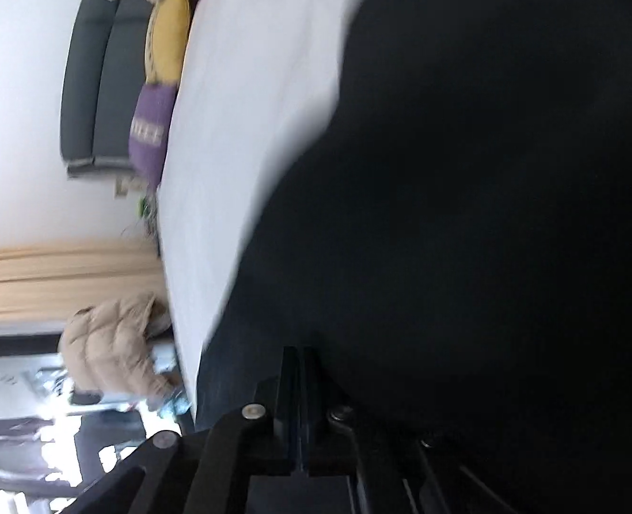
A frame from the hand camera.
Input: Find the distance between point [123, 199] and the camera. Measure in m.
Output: 1.607 metres
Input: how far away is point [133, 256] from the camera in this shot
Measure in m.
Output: 1.633 metres
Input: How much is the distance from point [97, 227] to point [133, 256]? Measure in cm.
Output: 38.2 centimetres
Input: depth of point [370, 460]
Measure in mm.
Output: 59 millimetres
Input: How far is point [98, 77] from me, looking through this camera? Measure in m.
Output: 1.018 metres
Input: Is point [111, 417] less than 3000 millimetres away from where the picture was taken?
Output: yes
